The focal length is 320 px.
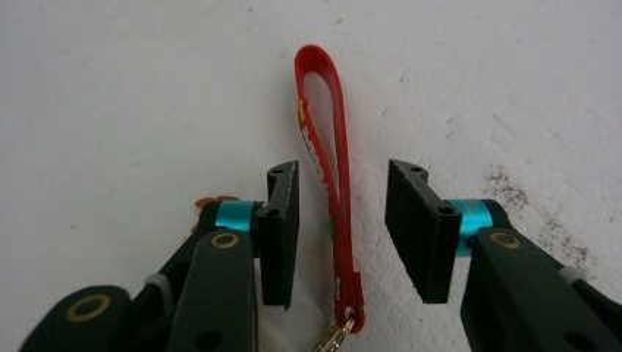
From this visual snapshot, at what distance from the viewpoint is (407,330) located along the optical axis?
0.115 meters

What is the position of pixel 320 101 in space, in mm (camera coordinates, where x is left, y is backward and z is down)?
(-4, -142, -33)

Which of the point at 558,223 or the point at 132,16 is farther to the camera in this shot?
the point at 132,16

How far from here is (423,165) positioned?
0.435ft

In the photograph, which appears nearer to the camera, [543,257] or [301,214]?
[543,257]

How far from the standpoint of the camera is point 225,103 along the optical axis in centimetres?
14.3

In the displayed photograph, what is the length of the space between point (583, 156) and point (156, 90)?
0.614 ft

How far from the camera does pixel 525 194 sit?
0.420 ft

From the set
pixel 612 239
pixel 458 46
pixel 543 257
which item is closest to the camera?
pixel 543 257

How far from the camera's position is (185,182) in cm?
13.3

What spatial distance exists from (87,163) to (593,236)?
20.8cm

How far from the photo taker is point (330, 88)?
0.461ft

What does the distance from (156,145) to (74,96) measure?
4.8cm

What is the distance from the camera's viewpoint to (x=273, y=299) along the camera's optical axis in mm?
75

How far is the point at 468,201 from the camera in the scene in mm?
81

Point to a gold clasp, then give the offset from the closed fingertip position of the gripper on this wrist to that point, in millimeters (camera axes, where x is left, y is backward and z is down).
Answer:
[333,335], offset (1, -1, 50)

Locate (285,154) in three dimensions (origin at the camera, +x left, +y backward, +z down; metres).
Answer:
(0.011, -0.135, -0.009)

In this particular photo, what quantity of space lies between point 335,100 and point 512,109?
0.256ft
